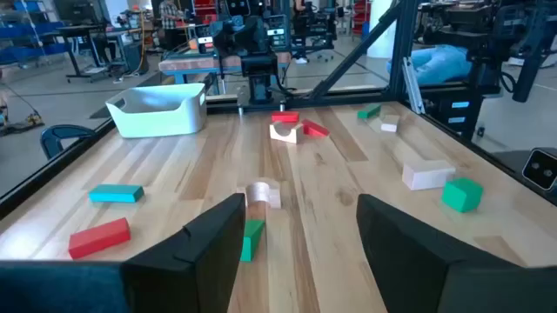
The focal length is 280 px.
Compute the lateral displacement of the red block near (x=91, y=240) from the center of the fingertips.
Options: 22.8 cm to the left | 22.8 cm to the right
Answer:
22.8 cm to the left
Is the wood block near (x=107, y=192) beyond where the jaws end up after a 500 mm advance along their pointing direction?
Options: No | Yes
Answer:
No
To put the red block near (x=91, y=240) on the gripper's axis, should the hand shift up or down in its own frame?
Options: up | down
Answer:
down
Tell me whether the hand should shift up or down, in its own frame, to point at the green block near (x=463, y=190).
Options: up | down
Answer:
down
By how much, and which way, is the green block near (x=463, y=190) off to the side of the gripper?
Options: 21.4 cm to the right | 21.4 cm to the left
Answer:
21.4 cm to the right
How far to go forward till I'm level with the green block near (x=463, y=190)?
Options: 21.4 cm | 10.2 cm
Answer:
21.4 cm
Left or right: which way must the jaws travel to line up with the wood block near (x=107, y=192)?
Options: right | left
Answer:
left
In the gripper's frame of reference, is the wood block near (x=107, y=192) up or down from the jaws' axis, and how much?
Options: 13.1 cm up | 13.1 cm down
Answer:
13.1 cm down
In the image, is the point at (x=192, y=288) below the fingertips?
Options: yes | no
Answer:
yes
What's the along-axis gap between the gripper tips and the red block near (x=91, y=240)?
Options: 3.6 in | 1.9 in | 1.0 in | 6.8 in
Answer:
6.8 in
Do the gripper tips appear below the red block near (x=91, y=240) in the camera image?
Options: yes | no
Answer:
no
